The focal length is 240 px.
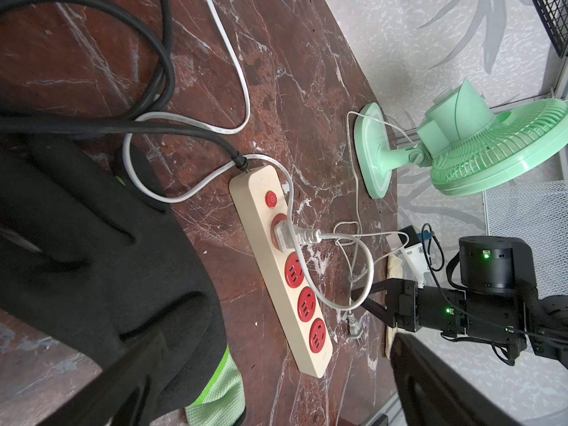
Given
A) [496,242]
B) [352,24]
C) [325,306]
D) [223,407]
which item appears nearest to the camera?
[223,407]

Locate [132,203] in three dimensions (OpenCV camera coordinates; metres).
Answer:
(-0.098, -0.006, 0.151)

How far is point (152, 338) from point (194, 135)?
0.134 m

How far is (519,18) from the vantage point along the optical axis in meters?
0.493

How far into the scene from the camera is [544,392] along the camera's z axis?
55.8 centimetres

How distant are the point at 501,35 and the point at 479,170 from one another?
13.47 inches

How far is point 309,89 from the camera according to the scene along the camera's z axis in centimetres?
37.7

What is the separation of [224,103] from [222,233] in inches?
4.87

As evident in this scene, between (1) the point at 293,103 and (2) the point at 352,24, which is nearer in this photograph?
(1) the point at 293,103

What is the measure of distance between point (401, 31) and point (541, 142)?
1.135ft

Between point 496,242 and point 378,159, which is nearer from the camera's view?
point 496,242

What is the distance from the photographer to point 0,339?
0.115m

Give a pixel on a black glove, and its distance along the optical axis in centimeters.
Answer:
[66,240], 12.6 centimeters

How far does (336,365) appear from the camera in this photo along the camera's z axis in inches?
15.20

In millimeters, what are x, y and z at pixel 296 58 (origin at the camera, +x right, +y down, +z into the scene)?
(18, -216, 355)

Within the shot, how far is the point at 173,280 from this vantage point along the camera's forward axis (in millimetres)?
176

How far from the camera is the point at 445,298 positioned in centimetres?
33.6

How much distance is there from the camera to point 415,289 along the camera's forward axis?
35.1 centimetres
